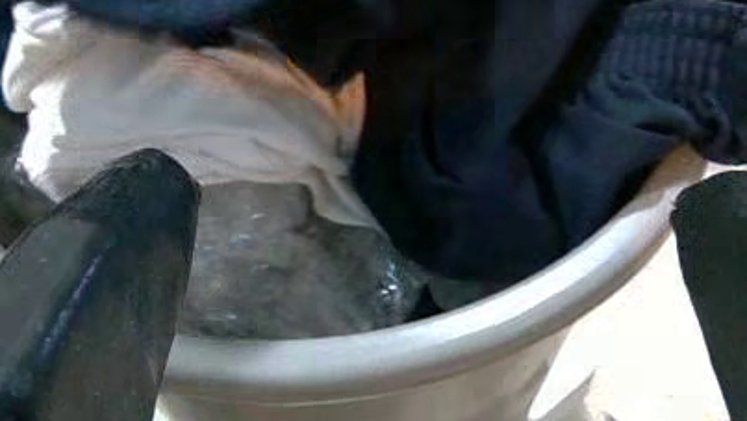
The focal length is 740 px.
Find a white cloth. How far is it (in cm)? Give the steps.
Pixel: (102, 93)
Edges: (6, 97), (358, 128)
Size in the image = √((358 - 6)² + (128 - 97)²) = 353 px
Real size ≈ 12.9 cm
Depth = focal length · real size / size in the image = 740 · 12.9 / 353 = 27.0 cm
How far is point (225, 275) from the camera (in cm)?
25.8
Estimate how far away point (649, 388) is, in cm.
83.5
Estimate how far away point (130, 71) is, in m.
0.25
